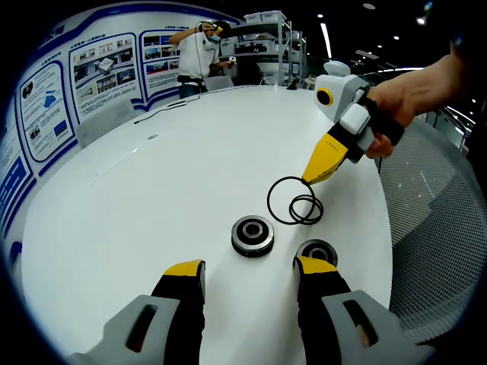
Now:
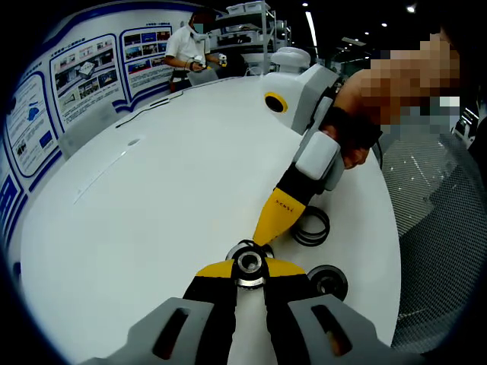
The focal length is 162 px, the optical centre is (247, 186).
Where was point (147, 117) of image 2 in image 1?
[165, 116]
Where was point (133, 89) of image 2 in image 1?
[150, 89]
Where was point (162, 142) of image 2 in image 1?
[180, 138]
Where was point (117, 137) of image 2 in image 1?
[135, 132]
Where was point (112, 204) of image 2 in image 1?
[131, 185]
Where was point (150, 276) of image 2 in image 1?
[161, 243]
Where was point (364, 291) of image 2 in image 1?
[355, 272]
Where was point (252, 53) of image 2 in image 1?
[267, 62]
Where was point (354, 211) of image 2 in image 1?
[348, 204]
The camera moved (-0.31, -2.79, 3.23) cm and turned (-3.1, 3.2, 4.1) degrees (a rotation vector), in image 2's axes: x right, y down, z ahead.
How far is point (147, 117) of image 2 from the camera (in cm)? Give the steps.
In image 1: (165, 116)
Lens distortion: too large to triangulate
Estimated depth ≈ 54.6 cm
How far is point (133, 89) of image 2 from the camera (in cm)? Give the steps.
In image 1: (150, 89)
Lens distortion: too large to triangulate
Estimated depth ≈ 142.6 cm
